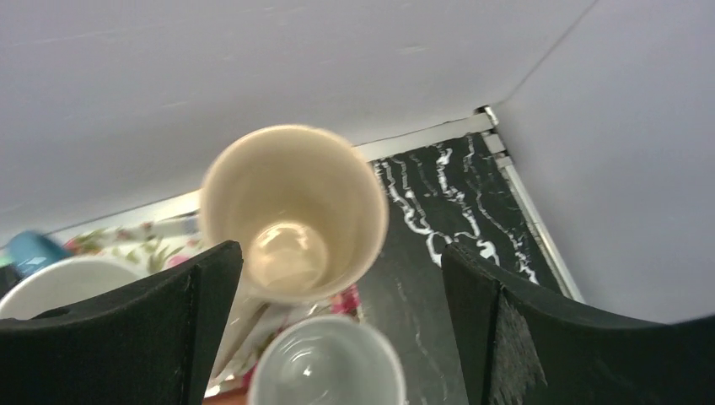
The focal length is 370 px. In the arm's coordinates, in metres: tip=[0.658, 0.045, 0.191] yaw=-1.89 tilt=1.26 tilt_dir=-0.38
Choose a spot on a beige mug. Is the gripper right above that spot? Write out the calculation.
Beige mug: pixel (269, 190)
Going straight down, the gripper lands at: (312, 300)
Offset right in the picture ≈ -0.035 m
Offset up in the picture ≈ 0.058 m
Picture right, in the arm's axes = (cos(yaw), sin(yaw)) = (cos(-1.89), sin(-1.89)) = (-0.314, -0.949)
Picture up, in the arm's axes = (-sin(yaw), cos(yaw)) = (0.949, -0.314)
Move = offset right × picture right + offset up × picture up = -0.035 × (-0.314, -0.949) + 0.058 × (0.949, -0.314) = (0.066, 0.015) m
Target = tip + move = (0.658, 0.045) + (0.066, 0.015) = (0.724, 0.060) m
Length of the move = √(0.066² + 0.015²) = 0.068 m
Lined up (within 0.02 m)? 0.068 ≥ 0.02, so no
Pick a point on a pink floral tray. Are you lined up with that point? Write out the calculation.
Pink floral tray: pixel (155, 245)
Going straight down, the gripper lands at: (312, 300)
Offset right in the picture ≈ -0.126 m
Offset up in the picture ≈ 0.041 m
Picture right, in the arm's axes = (cos(yaw), sin(yaw)) = (cos(-1.89), sin(-1.89)) = (-0.314, -0.949)
Picture up, in the arm's axes = (-sin(yaw), cos(yaw)) = (0.949, -0.314)
Move = offset right × picture right + offset up × picture up = -0.126 × (-0.314, -0.949) + 0.041 × (0.949, -0.314) = (0.078, 0.107) m
Target = tip + move = (0.658, 0.045) + (0.078, 0.107) = (0.736, 0.152) m
Length of the move = √(0.078² + 0.107²) = 0.132 m
Lined up (within 0.02 m)? 0.132 ≥ 0.02, so no
